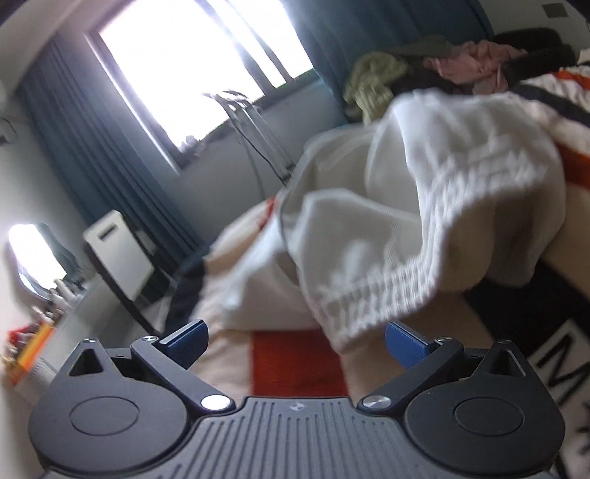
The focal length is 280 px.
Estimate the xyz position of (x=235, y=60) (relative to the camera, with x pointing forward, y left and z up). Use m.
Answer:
(1.397, 0.390, 1.247)

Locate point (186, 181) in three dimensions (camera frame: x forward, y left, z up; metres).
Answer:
(1.624, 0.702, 0.481)

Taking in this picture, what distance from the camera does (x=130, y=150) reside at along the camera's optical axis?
55.58 inches

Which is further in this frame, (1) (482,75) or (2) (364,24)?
(2) (364,24)

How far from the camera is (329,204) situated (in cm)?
26.7

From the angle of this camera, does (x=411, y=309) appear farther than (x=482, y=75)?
No

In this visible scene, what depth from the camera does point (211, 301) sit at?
41.4cm

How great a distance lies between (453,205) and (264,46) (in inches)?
69.14

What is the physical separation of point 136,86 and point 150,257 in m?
1.197

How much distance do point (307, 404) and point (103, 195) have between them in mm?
1994

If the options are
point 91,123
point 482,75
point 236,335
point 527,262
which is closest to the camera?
point 527,262

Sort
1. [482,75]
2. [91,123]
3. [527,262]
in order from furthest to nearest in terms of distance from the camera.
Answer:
[91,123] > [482,75] > [527,262]

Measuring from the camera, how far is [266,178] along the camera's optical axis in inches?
62.64

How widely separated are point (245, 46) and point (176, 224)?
123.7 cm

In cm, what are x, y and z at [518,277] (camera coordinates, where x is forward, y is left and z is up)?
(18.2, -19.2, -1.8)

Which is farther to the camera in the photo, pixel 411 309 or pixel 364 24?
pixel 364 24

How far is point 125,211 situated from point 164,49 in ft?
3.705

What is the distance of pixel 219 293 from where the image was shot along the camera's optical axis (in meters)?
0.422

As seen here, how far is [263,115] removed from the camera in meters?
1.459

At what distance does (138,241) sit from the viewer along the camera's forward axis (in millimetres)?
1277

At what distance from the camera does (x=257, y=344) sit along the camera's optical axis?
0.939 ft

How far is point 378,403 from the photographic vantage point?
2.39 inches

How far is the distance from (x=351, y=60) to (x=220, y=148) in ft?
3.053
